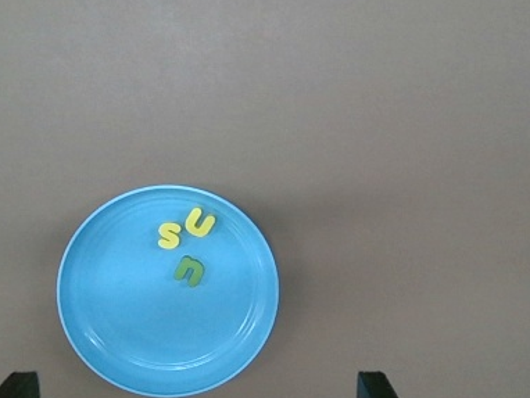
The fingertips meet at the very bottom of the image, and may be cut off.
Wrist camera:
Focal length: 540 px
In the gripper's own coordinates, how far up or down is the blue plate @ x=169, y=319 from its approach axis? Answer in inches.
down: 3.9
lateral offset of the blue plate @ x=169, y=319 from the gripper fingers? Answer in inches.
left: 2.0
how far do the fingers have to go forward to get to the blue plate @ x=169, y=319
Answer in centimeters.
33.1
